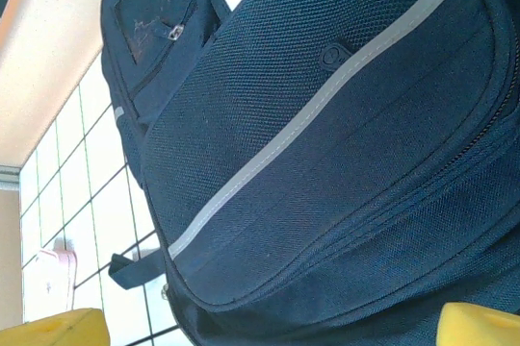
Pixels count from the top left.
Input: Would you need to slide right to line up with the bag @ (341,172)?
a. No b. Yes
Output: b. Yes
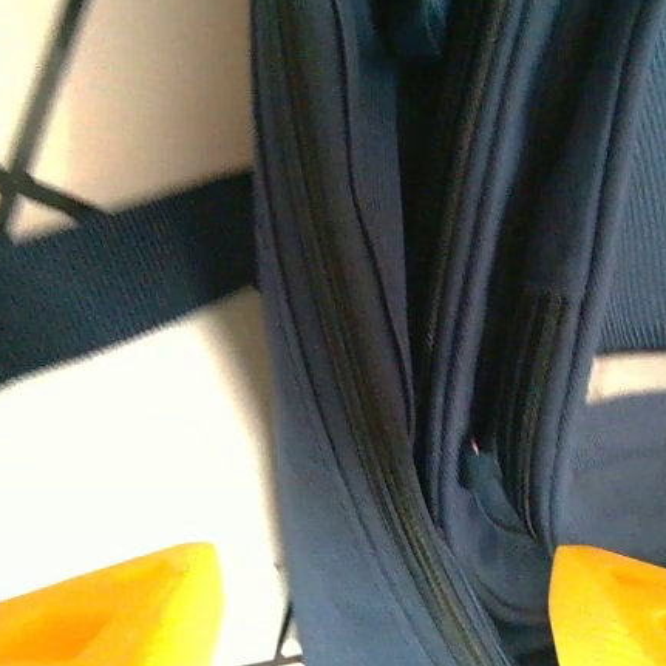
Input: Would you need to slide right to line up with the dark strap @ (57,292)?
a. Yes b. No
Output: b. No
